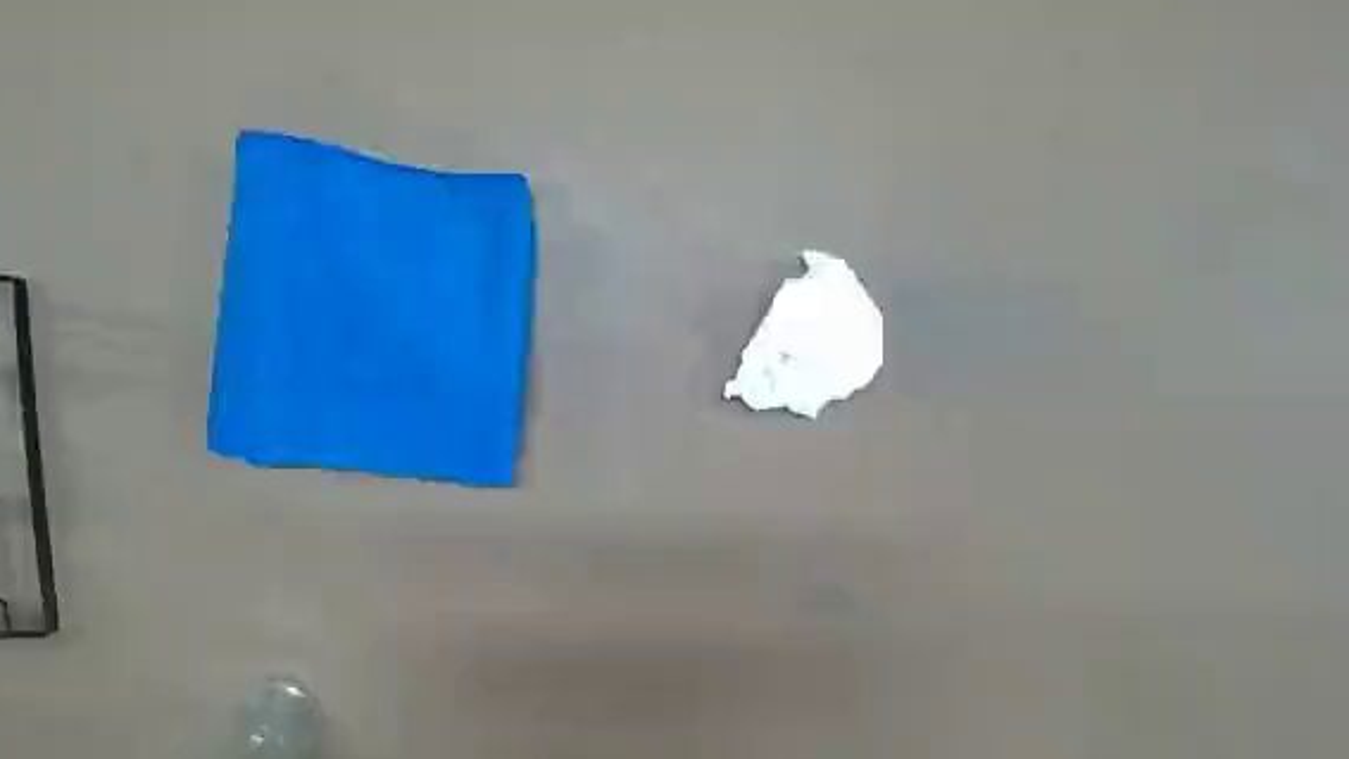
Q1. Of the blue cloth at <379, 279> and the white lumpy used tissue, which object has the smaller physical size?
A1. The white lumpy used tissue.

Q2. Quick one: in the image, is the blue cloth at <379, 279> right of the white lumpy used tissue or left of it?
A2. Left.

